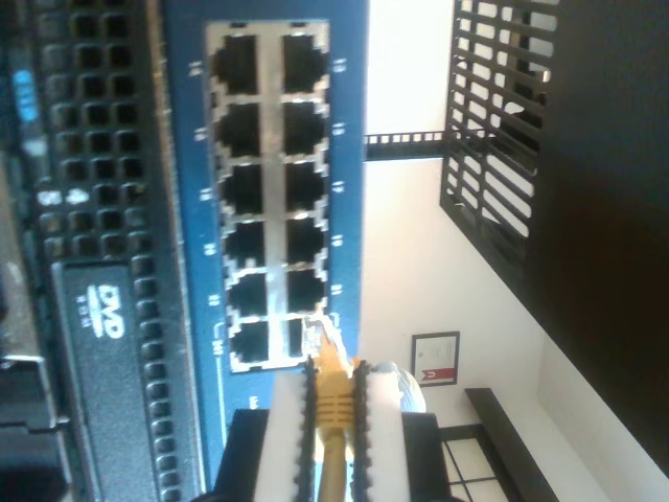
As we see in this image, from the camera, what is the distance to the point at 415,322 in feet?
14.670

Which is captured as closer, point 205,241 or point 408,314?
point 205,241

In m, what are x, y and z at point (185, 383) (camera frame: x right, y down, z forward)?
(-0.038, 0.033, 0.157)

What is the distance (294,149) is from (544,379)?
5.149 metres

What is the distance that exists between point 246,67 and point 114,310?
0.062 meters

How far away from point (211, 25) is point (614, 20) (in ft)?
0.815

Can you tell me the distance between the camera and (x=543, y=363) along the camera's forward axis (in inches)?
194.11

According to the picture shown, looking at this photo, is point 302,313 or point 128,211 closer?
point 128,211

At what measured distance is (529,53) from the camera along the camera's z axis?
0.408 metres

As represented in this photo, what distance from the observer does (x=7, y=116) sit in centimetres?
12.4

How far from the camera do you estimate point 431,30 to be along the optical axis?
2739 millimetres

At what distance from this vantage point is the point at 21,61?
0.119m

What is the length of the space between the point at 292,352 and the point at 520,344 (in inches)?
189.89

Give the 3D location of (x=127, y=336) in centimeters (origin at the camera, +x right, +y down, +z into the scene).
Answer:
(-5.0, 2.0, 14.8)

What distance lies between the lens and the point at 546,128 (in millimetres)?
390

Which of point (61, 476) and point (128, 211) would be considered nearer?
point (128, 211)

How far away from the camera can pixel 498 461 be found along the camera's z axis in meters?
4.726
